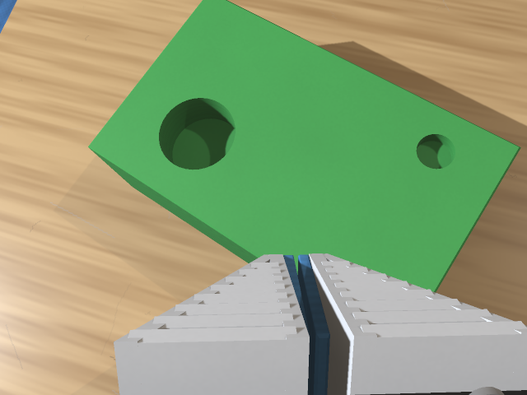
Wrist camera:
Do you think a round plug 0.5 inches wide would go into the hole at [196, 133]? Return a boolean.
true
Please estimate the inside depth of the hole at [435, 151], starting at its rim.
0.2 inches
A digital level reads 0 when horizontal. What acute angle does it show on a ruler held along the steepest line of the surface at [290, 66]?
0 degrees
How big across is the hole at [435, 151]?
0.4 inches
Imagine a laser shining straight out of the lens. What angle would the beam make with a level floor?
71 degrees
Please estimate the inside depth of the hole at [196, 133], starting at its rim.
0.5 inches
